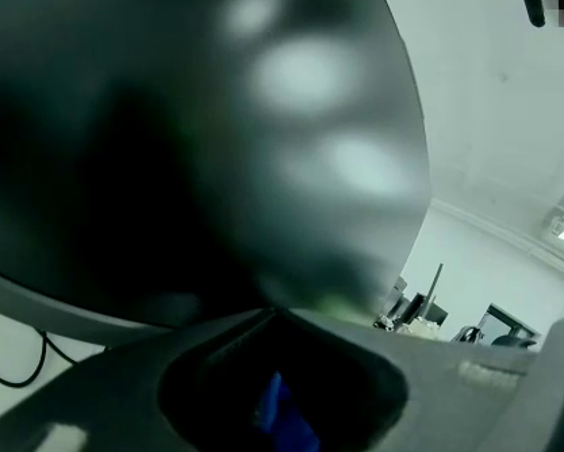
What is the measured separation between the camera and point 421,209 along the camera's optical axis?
34.5 centimetres

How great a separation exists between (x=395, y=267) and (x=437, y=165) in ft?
12.911

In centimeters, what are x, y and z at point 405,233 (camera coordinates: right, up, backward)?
(20.9, -1.5, -32.1)

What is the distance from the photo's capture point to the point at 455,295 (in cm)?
276.4

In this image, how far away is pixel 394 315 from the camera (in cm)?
181.1

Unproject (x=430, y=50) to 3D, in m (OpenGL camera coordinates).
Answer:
(1.713, 1.911, -1.524)

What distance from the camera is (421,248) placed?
3.315 m

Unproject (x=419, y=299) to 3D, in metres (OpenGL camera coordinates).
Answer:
(0.688, -0.379, -0.904)

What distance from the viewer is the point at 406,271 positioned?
332.6 centimetres

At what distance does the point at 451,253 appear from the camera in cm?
299.7

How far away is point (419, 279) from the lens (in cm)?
315.9

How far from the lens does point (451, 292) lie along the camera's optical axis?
2.811 metres

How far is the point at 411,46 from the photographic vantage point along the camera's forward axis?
1628 mm
